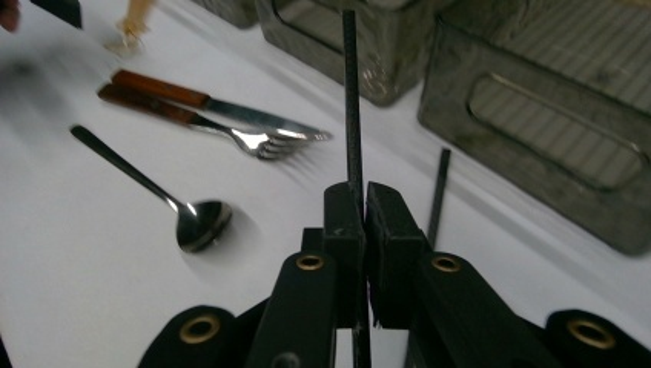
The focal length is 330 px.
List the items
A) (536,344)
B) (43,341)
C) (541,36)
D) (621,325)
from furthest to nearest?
(541,36), (43,341), (621,325), (536,344)

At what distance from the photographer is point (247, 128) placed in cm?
25.0

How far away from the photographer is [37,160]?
256mm

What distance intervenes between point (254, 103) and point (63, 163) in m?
0.151

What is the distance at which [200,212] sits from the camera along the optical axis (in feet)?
0.670

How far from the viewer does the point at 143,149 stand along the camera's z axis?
25.1 centimetres

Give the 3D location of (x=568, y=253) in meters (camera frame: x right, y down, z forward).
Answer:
(0.132, 0.037, 0.179)

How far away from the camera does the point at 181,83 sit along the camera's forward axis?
11.38 inches

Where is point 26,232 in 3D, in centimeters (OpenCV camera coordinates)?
(-19.9, 3.2, 22.2)

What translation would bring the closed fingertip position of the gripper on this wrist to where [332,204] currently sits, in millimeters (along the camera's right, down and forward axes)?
(-7, -3, -24)

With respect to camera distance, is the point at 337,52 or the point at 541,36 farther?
the point at 541,36

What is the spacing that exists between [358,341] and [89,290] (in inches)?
7.29

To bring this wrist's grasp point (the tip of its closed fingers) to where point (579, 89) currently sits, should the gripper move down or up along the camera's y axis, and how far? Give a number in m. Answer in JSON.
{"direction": "up", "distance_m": 0.050}

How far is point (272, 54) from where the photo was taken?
298mm

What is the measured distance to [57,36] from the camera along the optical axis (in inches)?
13.78

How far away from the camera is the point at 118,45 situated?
329 mm

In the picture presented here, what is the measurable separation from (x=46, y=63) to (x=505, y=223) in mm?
424

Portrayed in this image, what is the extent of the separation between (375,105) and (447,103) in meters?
0.061

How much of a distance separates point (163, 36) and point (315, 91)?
0.184m

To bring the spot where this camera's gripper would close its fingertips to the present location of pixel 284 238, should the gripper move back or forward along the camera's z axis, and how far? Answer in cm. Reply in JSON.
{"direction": "forward", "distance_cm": 8.8}

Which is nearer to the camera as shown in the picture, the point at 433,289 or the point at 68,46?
the point at 433,289

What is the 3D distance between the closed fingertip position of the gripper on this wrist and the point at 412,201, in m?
0.104

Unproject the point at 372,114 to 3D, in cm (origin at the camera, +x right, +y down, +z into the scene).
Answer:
(3.5, -5.3, 24.7)

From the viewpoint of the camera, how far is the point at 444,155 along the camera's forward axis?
21.8cm

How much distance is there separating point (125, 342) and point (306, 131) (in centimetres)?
16.8

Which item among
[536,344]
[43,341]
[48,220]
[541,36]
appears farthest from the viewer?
[541,36]

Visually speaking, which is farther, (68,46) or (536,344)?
(68,46)
